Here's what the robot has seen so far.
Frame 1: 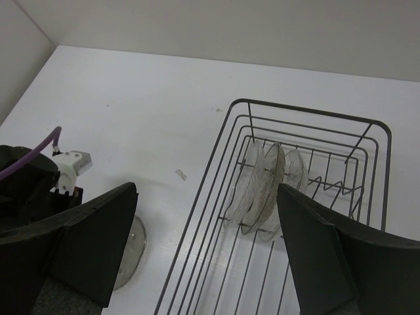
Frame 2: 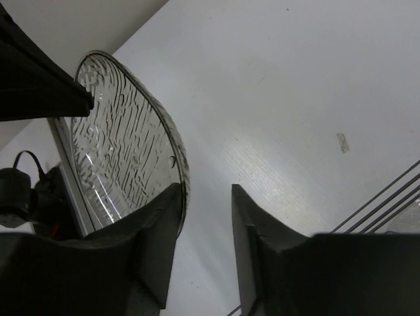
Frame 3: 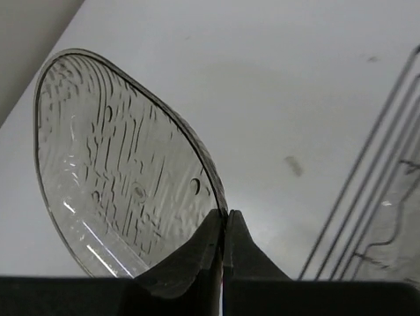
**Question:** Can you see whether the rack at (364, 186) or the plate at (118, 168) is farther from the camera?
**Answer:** The rack is deeper.

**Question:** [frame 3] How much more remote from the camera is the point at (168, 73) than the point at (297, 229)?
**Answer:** The point at (168, 73) is farther by 170 mm.

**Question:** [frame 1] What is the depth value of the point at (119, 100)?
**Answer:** Looks like 642 mm.

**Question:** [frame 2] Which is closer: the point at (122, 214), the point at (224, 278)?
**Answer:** the point at (122, 214)

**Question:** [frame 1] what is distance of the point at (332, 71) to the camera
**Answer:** Estimated at 556 mm.

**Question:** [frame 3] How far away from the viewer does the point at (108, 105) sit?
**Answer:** The point at (108, 105) sits about 174 mm away.

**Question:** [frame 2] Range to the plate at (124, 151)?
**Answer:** The plate at (124, 151) sits about 202 mm away.

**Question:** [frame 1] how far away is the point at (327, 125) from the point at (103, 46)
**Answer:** Approximately 639 mm.

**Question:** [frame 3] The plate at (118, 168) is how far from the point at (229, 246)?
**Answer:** Around 101 mm.

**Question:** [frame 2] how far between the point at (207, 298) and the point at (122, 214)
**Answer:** Straight line: 223 mm.

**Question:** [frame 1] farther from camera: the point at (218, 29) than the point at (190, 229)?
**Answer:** yes

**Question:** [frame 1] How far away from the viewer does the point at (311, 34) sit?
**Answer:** I'd say 494 mm.

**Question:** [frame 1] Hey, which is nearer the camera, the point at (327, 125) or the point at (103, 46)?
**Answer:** The point at (327, 125) is closer to the camera.

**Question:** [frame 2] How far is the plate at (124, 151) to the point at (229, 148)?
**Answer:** 242 mm or so.

